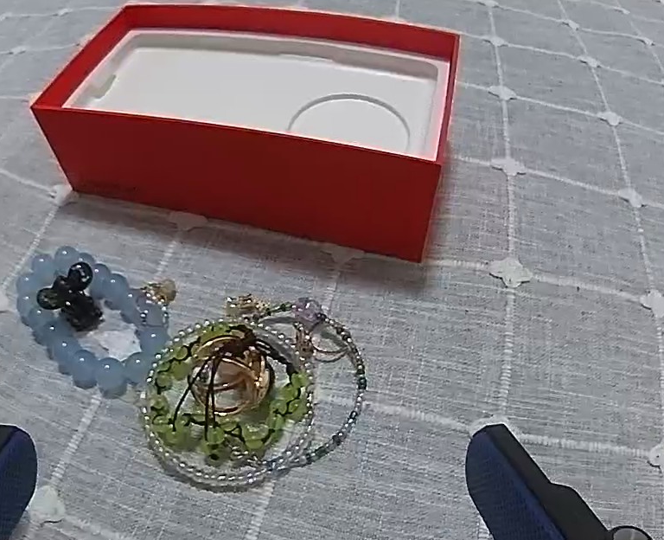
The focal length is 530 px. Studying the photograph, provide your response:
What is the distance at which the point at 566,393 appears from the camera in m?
0.180

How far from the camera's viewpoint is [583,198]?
0.246 m

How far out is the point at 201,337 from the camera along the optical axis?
190 millimetres

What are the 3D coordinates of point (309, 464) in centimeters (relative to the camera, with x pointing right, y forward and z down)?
(-0.6, 16.6, 6.4)

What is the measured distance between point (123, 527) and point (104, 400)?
0.161ft

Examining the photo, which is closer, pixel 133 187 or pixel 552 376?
pixel 552 376

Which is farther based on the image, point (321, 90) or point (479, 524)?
point (321, 90)

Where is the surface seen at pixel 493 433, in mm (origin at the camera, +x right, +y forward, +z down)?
(35, 106, 34)

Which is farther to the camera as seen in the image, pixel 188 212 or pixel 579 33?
pixel 579 33

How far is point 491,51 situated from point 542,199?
14.6 cm

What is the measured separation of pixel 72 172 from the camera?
238 mm

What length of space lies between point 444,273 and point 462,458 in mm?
78

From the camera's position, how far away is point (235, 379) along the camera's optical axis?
17.1 cm

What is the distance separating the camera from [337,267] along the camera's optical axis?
8.63 inches

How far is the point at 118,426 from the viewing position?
17.1 cm

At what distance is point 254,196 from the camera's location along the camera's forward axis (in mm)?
218

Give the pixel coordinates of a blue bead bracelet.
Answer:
(65, 340)

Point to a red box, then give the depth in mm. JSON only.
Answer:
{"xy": [246, 180], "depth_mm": 212}

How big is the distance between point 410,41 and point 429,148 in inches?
2.70

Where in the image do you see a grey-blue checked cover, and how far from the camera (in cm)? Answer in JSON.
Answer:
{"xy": [618, 215], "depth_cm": 24.0}
